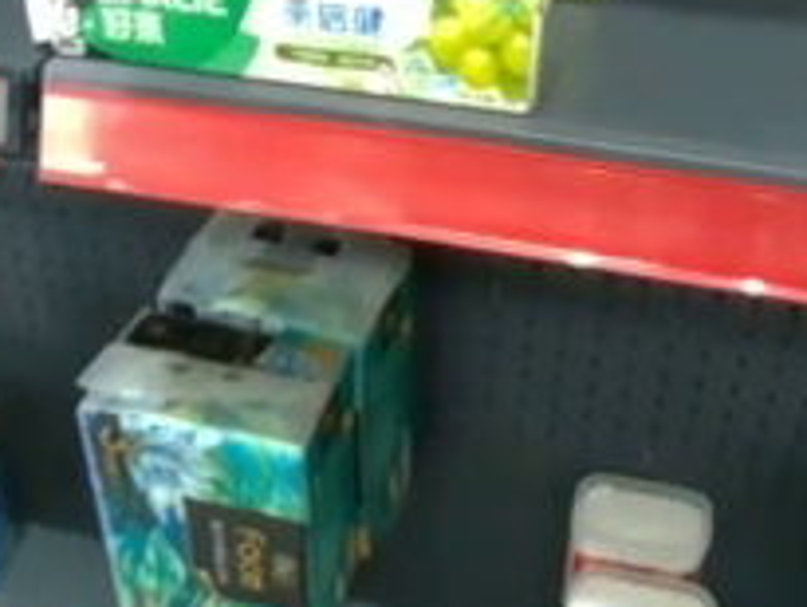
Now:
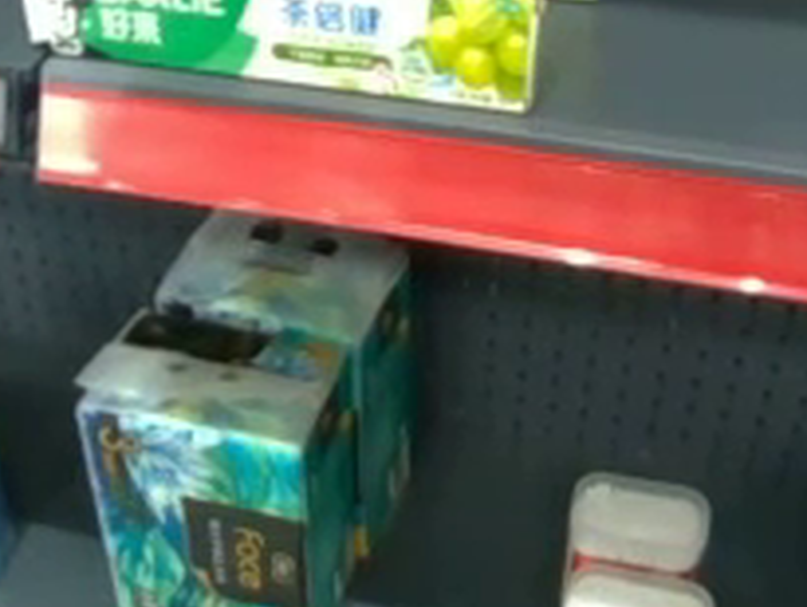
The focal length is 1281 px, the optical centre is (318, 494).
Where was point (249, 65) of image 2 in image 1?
[252, 65]
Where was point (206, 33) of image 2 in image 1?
[209, 33]
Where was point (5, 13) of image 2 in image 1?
[8, 13]
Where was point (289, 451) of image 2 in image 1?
[291, 451]
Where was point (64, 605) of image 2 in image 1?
[66, 605]
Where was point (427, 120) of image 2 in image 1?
[429, 120]
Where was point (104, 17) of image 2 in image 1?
[106, 17]
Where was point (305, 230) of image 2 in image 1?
[307, 230]
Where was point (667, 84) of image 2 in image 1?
[670, 85]
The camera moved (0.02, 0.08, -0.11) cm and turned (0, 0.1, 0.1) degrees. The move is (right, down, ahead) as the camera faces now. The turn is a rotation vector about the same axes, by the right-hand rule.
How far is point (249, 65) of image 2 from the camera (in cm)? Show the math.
Match in image 1: (252, 65)
Lens distortion: small
With the camera's turn undone = (252, 65) rotated by (0, -0.1, -0.1) degrees = (249, 65)
Parallax in x = 249 - 249 = 0 px, too small to triangulate
Depth ≈ 51.9 cm
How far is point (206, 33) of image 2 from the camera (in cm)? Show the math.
Match in image 1: (209, 33)
Lens distortion: small
With the camera's turn undone = (209, 33) rotated by (0, -0.1, -0.1) degrees = (206, 33)
Parallax in x = 206 - 206 = 0 px, too small to triangulate
Depth ≈ 51.7 cm
